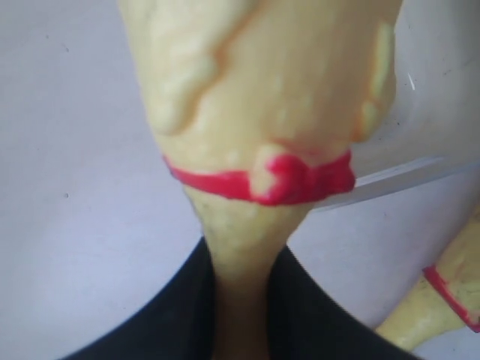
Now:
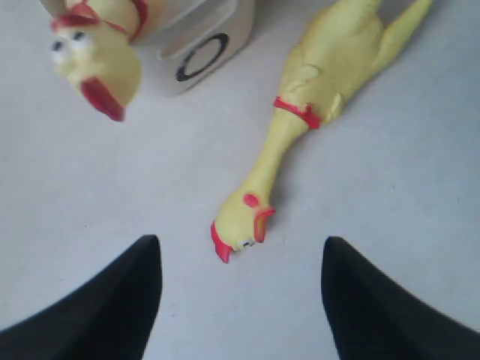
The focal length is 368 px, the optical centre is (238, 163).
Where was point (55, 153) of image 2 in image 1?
[129, 209]
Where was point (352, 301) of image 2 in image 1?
on the gripper
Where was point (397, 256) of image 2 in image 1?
out of view
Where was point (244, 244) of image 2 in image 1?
out of view
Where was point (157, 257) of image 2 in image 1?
on the gripper
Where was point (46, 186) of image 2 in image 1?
[109, 245]
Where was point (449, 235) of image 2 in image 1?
out of view
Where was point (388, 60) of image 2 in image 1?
out of view
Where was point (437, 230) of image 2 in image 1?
out of view
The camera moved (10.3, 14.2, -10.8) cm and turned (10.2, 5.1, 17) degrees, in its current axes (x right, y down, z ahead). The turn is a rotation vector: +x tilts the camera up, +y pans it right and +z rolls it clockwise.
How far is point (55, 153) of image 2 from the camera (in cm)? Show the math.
Match in image 1: (129, 209)
Lens distortion: small
With the camera's turn undone = (129, 209) rotated by (-10.2, -5.1, -17) degrees = (117, 317)
Shift in y = 317 - 153 = 164 px
Pixels from centre = 317 - 163 = 154 px
Depth = (focal length * move down - pixels from centre * move ahead) / shift = (368 * 14.2 - 154 * (-10.8)) / 164 = (5225.6 - (-1663.2)) / 164 = 6888.8 / 164 = 42.0 cm
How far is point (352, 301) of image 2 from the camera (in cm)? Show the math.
Match in image 1: it moves with the camera, so can't triangulate
Depth by eye: about 9.2 cm
